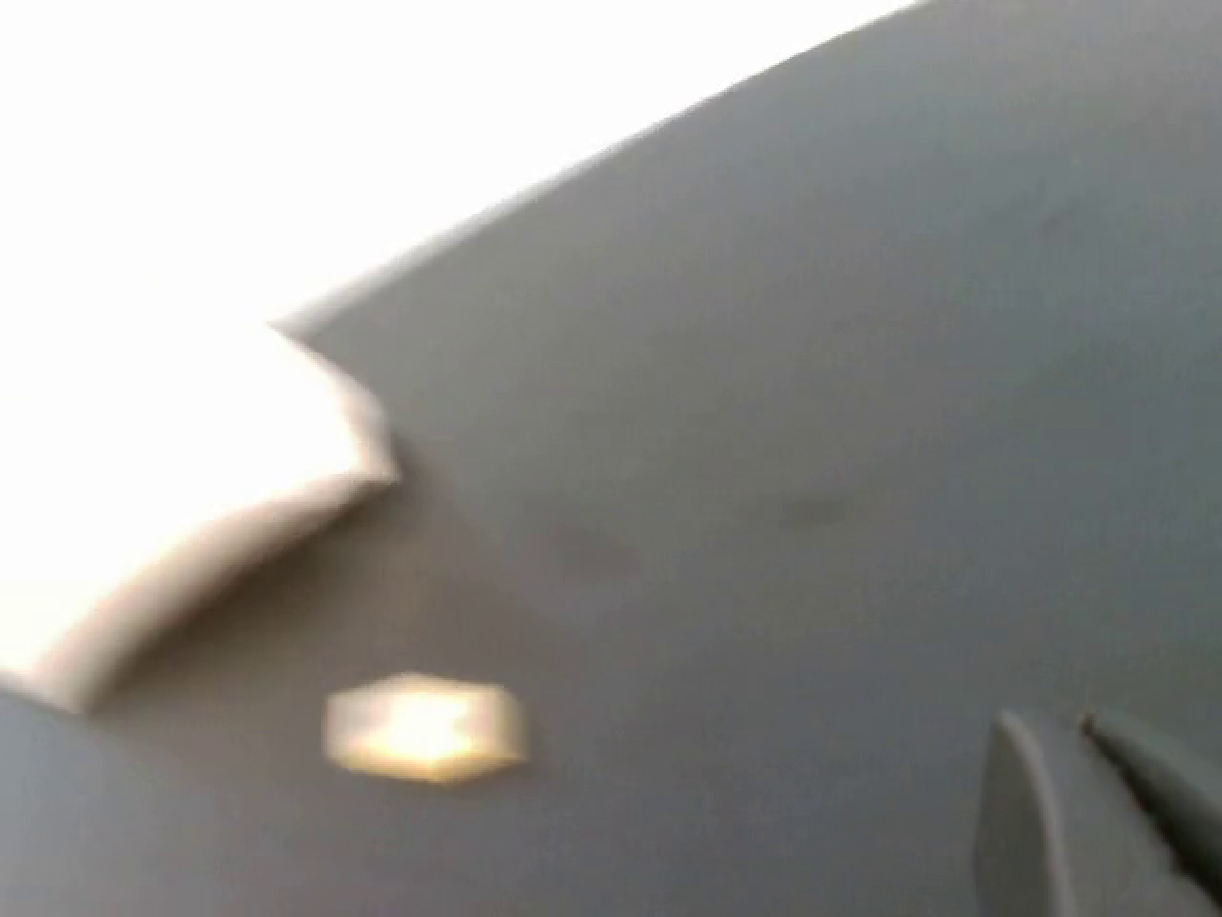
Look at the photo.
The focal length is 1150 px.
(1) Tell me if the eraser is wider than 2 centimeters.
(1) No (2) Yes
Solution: 2
